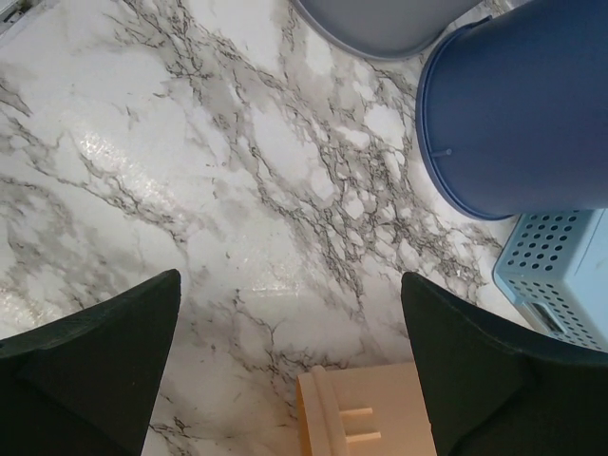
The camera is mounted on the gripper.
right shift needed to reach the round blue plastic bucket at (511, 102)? yes
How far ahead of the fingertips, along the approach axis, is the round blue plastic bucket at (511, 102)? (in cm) roughly 22.1 centimetres
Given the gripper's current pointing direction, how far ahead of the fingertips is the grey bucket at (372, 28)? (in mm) roughly 291 millimetres
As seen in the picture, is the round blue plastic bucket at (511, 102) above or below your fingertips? above
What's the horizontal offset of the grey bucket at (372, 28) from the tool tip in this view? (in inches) right by 2.7 inches
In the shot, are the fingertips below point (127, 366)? no
